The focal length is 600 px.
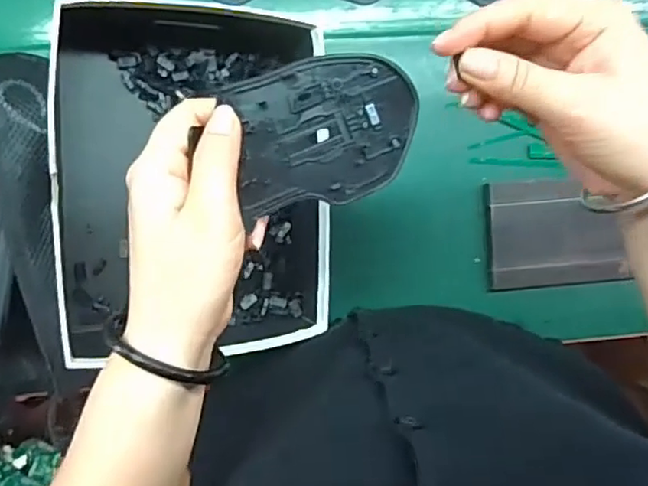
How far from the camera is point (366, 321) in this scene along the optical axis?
409 millimetres

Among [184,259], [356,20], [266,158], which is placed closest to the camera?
[184,259]

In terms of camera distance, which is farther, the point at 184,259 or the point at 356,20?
the point at 356,20

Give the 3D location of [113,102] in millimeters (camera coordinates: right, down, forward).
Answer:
(-168, -113, 477)

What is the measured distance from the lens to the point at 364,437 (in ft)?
0.88

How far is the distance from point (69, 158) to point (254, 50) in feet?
0.56

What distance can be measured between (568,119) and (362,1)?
13.25 inches

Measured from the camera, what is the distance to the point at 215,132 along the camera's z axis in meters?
0.28

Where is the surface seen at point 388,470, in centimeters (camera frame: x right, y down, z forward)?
(2.5, 8.6, 23.9)

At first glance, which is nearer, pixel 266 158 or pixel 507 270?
pixel 266 158

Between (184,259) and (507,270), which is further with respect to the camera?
(507,270)

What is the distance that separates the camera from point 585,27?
0.831ft

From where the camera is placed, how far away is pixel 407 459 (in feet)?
0.79

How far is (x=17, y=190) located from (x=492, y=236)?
1.305ft

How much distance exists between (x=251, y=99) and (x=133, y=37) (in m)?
0.22

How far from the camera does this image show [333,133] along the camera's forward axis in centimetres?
30.7

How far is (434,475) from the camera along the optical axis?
0.23 m

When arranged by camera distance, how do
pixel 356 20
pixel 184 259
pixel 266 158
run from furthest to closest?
pixel 356 20 → pixel 266 158 → pixel 184 259

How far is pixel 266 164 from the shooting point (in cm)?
30.3

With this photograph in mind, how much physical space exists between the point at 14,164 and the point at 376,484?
0.36 m

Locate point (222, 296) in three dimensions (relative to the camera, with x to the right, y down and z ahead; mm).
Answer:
(-47, 24, 285)

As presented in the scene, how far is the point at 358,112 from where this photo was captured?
30.6cm

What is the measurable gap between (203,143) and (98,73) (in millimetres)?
239
